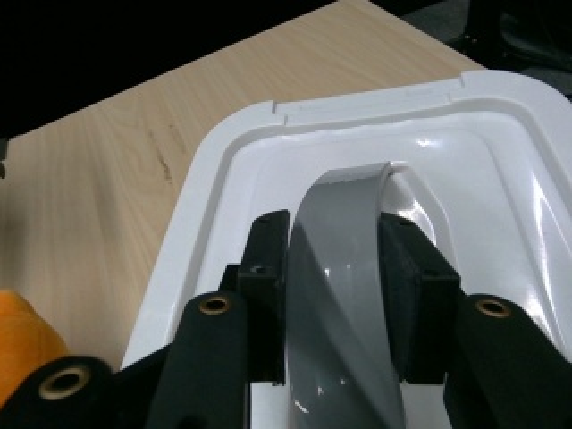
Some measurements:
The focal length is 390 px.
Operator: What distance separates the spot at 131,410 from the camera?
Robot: Estimated at 6.3 cm.
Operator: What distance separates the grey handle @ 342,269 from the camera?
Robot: Estimated at 8.3 cm.
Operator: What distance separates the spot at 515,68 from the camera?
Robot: Estimated at 145.5 cm.
